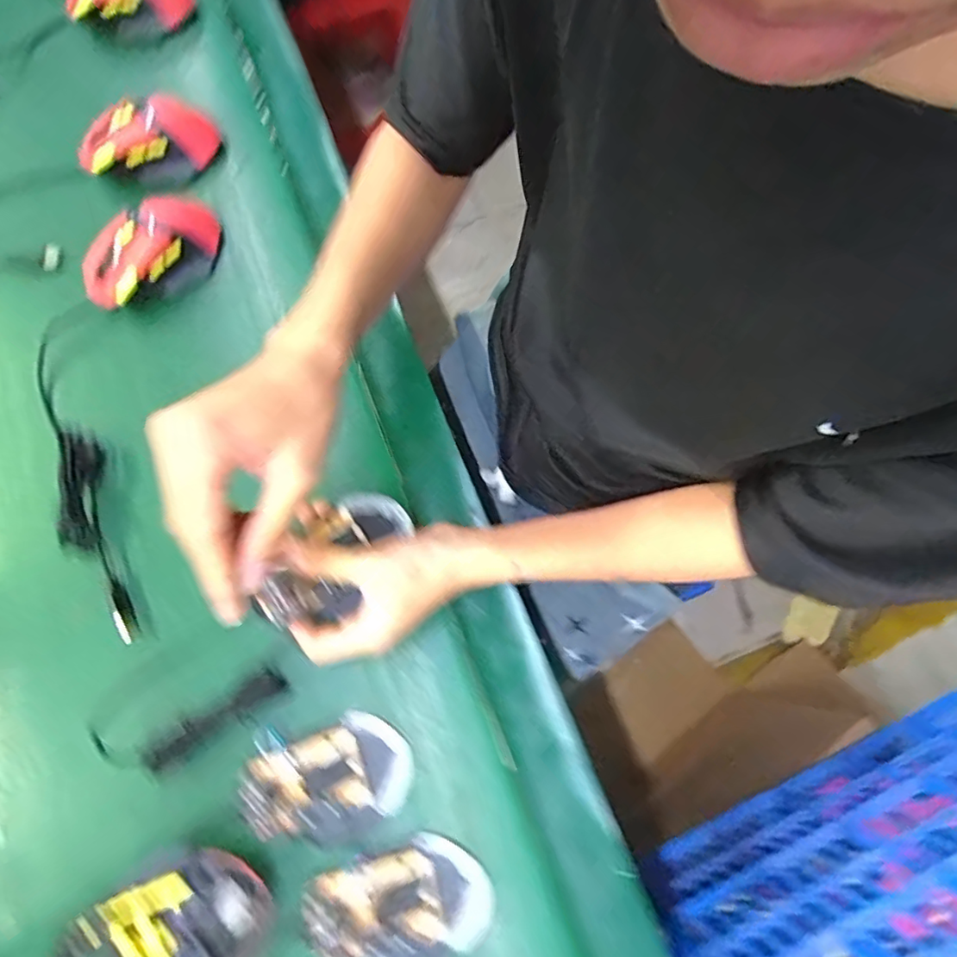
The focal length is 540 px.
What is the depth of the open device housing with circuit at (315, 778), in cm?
36.0
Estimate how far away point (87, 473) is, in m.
0.401
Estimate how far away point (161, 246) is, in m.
0.450
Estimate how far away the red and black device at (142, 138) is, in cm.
50.3
